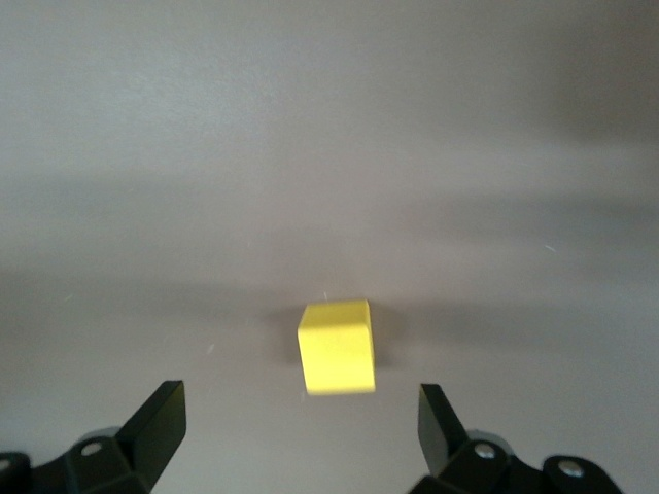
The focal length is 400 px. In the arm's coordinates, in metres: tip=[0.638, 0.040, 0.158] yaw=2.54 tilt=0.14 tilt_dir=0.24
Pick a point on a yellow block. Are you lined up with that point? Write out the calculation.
Yellow block: pixel (335, 339)
Spot straight below the gripper: (335, 279)
Offset right in the image ≈ 0.003 m
Offset up in the image ≈ -0.028 m
Image right, in the arm's axes = (cos(yaw), sin(yaw)) = (cos(2.54), sin(2.54)) = (-0.824, 0.566)
Image up, in the arm's axes = (-sin(yaw), cos(yaw)) = (-0.566, -0.824)
Move = offset right × image right + offset up × image up = 0.003 × (-0.824, 0.566) + (-0.028) × (-0.566, -0.824) = (0.013, 0.025) m
New position = tip + move = (0.638, 0.040) + (0.013, 0.025) = (0.651, 0.065) m
Distance to move = √(0.013² + 0.025²) = 0.028 m
Lined up (within 0.02 m)? 0.028 ≥ 0.02, so no
